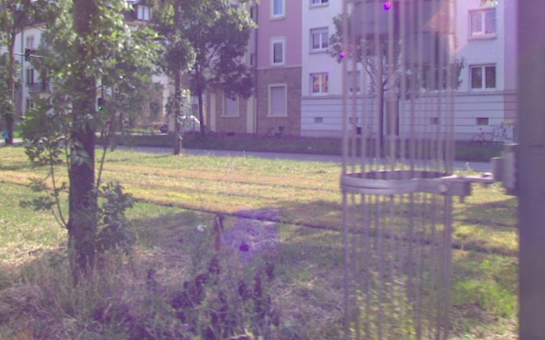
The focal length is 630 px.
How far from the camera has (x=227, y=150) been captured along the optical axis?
35.2 m

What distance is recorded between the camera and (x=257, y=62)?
155 feet

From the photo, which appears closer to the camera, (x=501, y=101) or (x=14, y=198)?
(x=14, y=198)

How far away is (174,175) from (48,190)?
347cm

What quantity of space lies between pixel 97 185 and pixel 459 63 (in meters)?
28.4

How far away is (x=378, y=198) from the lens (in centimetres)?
992

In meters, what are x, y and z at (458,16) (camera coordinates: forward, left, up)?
(36.05, -10.88, 8.69)

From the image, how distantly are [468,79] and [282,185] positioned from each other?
26763mm

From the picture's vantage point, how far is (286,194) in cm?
1061

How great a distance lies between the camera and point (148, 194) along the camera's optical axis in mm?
10833

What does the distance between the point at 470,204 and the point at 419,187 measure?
8.37 feet

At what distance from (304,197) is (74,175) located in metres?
6.89

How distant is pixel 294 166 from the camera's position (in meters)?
16.8

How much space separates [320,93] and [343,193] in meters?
33.4

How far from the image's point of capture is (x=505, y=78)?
34530 mm

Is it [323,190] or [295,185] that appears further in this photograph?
[295,185]

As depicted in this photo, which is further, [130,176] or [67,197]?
[130,176]

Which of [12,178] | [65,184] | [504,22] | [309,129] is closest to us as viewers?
[65,184]

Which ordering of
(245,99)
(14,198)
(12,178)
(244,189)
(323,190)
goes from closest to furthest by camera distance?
(14,198) → (323,190) → (244,189) → (12,178) → (245,99)

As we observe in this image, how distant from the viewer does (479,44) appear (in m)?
35.4

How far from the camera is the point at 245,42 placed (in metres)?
38.3

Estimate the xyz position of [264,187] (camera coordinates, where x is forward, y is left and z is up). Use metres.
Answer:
(11.82, 0.13, -0.30)

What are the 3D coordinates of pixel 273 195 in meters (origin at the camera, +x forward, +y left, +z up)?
(10.41, -0.03, -0.39)
